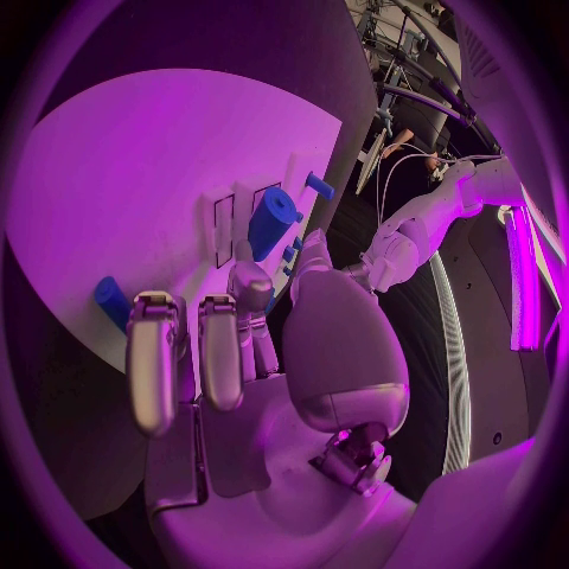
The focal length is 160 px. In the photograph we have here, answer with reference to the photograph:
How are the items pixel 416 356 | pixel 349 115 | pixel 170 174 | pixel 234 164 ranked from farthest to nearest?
pixel 416 356, pixel 349 115, pixel 234 164, pixel 170 174

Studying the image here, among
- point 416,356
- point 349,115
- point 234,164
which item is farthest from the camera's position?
point 416,356

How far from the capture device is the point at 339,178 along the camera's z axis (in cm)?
43.0

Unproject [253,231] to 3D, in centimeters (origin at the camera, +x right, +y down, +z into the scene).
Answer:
(-2.2, -3.5, 13.1)

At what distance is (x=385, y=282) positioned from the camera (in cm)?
26.3

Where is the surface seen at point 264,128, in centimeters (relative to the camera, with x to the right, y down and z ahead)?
(-1.2, -10.4, 10.9)

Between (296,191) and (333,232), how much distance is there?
1.48 m

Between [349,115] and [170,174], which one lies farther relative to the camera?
[349,115]

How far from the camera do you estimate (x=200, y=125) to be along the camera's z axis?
69 millimetres

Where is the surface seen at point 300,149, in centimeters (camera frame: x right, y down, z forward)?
(2.5, -13.2, 17.0)

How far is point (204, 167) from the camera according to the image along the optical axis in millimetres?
88

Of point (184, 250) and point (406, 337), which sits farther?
point (406, 337)

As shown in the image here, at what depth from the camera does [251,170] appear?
0.411 feet

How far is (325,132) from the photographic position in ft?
0.64

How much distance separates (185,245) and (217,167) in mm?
52

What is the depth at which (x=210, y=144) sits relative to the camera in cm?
8.1

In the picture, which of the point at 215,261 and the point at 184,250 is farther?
the point at 215,261

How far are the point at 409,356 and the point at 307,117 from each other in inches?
58.02

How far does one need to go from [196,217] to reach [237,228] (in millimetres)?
38

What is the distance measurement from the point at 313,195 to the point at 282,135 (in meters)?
0.17

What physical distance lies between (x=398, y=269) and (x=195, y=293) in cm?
34.5

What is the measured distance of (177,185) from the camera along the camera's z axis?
0.08 meters

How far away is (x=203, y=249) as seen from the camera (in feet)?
0.41
